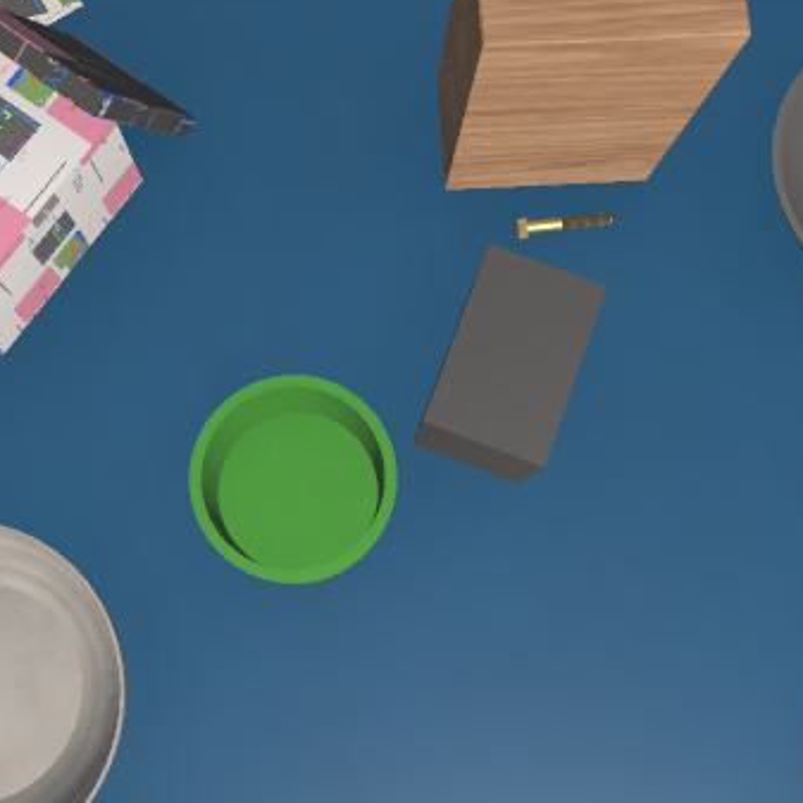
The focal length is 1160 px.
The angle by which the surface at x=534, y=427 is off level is 0 deg.
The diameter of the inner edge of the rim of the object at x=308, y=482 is 5.9 cm.
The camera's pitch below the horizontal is 80 deg.
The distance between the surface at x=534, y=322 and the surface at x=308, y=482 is 10.1 cm.
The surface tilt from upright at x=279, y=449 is 90 deg.
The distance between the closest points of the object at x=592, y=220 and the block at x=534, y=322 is 2.3 cm.
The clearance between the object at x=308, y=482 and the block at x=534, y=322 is 1.3 cm.
